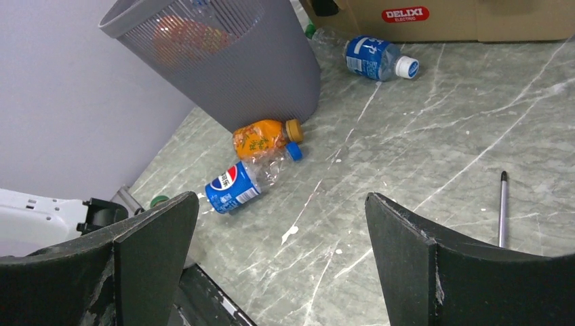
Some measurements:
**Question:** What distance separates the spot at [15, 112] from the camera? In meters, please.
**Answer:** 0.580

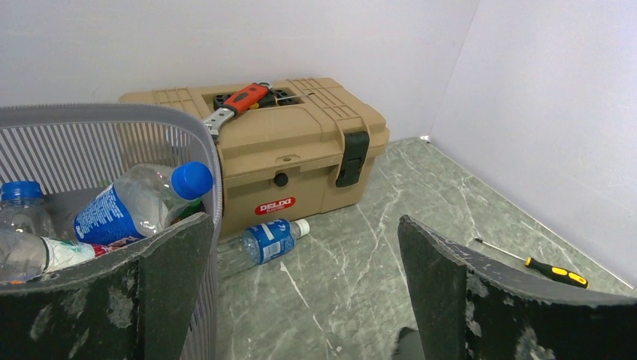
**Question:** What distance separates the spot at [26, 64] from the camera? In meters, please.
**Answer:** 0.470

